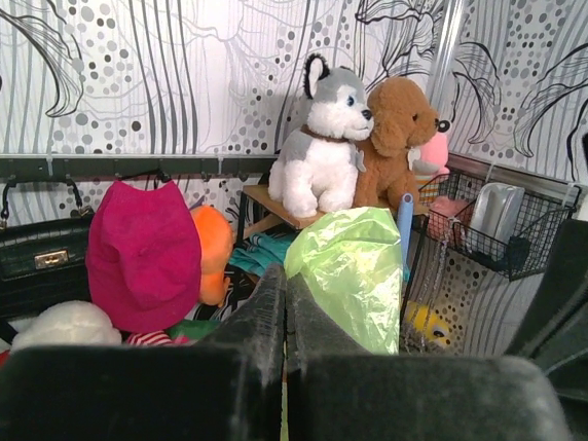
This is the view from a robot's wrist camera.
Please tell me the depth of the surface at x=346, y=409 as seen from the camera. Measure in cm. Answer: 3 cm
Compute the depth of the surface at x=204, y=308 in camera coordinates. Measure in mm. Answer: 839 mm
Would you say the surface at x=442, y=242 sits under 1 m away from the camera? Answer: yes
